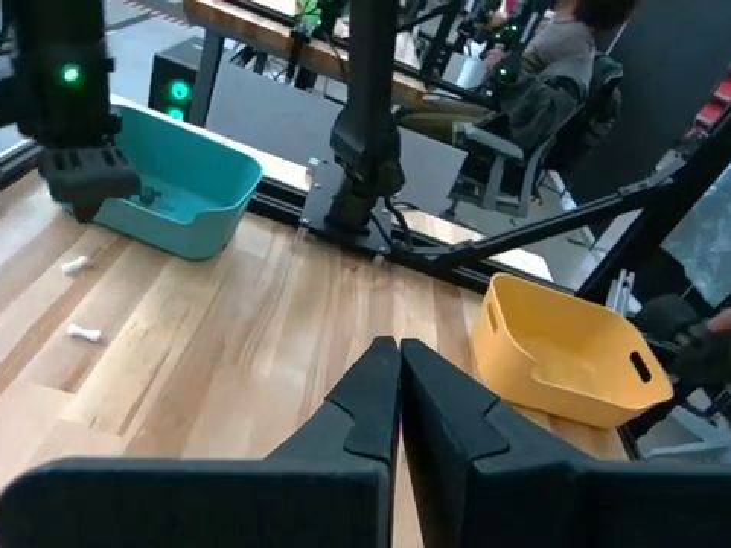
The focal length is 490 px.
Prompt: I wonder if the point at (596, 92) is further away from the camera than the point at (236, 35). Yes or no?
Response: Yes

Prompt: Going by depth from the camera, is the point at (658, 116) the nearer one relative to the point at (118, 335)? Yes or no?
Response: No

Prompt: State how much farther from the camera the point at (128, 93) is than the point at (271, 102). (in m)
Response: 1.12

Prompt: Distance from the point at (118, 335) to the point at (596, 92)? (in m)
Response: 2.09

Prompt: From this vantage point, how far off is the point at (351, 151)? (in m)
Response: 0.58

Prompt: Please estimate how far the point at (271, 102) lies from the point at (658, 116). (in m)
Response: 2.58

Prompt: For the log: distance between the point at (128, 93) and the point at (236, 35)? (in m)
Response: 1.51

